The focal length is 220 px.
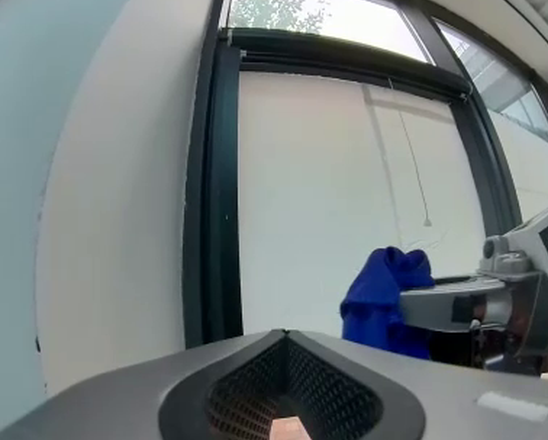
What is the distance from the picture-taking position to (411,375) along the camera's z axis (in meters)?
0.058

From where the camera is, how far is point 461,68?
62.4 centimetres

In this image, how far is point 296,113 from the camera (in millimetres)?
564

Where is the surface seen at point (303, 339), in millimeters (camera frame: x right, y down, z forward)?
(14, 56, 94)

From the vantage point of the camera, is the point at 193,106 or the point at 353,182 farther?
the point at 353,182

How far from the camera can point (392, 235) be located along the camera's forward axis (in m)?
0.517

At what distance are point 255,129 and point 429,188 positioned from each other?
529 mm

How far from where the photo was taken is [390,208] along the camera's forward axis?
535 mm

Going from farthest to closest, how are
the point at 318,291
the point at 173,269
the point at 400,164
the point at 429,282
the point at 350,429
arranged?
the point at 400,164, the point at 318,291, the point at 173,269, the point at 429,282, the point at 350,429

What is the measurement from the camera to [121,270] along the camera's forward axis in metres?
0.335

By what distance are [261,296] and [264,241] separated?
0.120 m

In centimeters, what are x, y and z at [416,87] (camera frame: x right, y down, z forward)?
(46.2, -43.9, 57.9)

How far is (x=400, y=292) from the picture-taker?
159mm

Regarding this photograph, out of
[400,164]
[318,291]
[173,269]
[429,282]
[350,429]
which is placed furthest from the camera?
[400,164]

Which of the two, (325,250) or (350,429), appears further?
(325,250)

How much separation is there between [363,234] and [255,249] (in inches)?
10.27

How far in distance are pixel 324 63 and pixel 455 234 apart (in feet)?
2.084

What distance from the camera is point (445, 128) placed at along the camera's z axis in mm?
641

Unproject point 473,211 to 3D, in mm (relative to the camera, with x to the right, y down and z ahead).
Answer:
(665, -35, 577)

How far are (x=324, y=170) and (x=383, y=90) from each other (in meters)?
0.408

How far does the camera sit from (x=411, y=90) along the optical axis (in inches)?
23.75

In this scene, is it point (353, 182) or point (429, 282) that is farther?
point (353, 182)

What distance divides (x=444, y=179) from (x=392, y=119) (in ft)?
0.831
